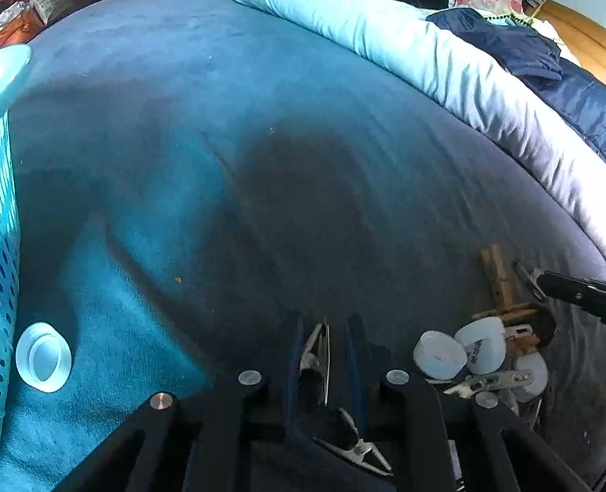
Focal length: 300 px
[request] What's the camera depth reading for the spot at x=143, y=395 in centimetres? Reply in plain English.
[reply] Somewhere near 10.8cm.
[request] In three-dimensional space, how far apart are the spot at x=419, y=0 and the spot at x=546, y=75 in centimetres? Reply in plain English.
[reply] Just about 117.2cm.
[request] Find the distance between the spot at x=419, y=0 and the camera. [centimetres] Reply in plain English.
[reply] Its depth is about 101.2cm.
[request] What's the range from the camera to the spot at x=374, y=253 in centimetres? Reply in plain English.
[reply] It's about 18.6cm away.
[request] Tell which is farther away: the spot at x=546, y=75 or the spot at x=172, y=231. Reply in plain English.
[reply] The spot at x=546, y=75 is deeper.
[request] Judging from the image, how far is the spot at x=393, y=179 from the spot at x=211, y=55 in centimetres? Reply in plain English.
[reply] 30.1cm
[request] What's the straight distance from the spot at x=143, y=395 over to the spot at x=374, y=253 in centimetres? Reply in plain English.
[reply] My estimate is 15.7cm.
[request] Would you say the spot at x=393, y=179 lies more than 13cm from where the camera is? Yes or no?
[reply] yes
